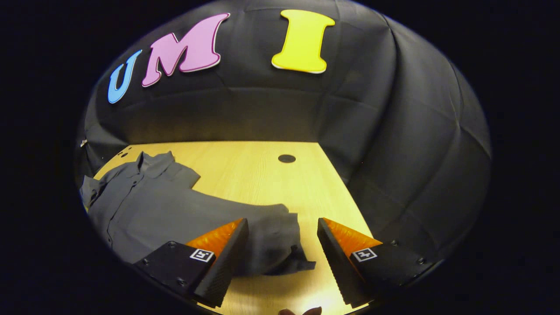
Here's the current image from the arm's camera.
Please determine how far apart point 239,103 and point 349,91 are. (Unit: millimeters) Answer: The Euclidean distance from point 239,103 to point 349,91 measures 368 mm.
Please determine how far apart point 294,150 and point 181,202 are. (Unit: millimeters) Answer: The Euclidean distance from point 294,150 to point 181,202 measures 366 mm.
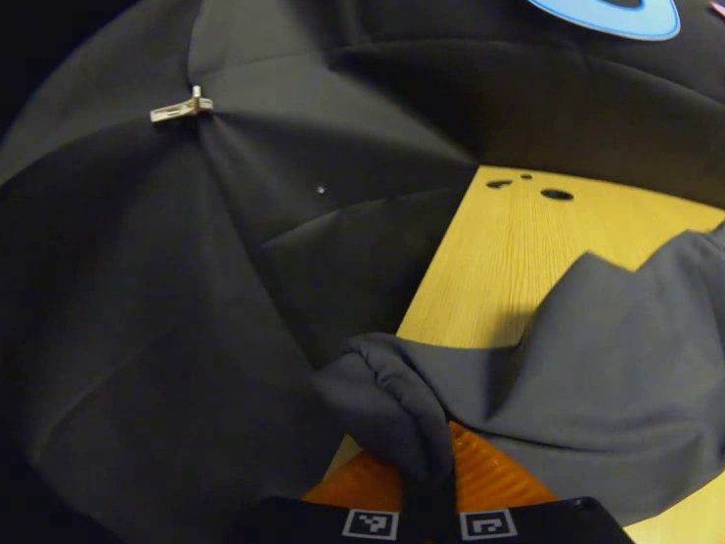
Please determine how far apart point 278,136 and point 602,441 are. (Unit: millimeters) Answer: The Euclidean distance from point 278,136 to point 602,441 measures 555 mm.
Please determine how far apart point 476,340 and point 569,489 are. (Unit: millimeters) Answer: The Euclidean distance from point 476,340 to point 569,489 measures 140 mm.
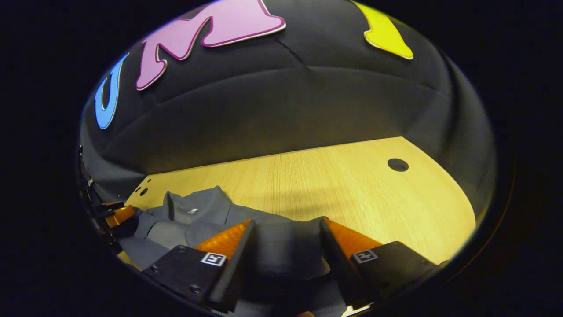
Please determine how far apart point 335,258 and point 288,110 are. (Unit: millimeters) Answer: The Euclidean distance from point 335,258 to point 288,110 measures 282 mm.
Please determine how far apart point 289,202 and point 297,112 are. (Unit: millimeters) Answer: The Euclidean distance from point 289,202 to point 297,112 measures 201 mm.
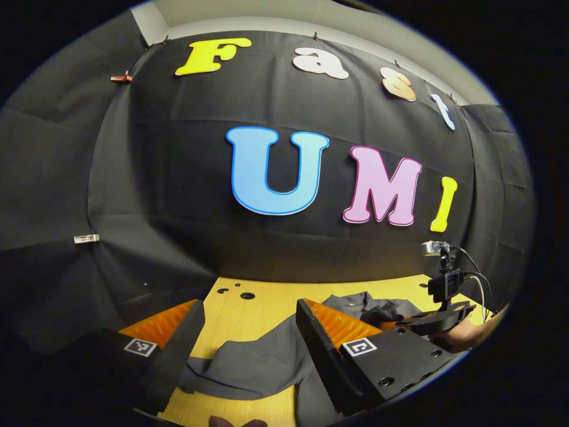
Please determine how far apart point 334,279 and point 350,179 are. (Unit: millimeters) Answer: The Euclidean distance from point 334,279 to point 350,179 measures 463 mm.
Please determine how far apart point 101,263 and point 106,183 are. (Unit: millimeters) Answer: The Euclidean distance from point 101,263 to point 106,183 measures 316 mm.
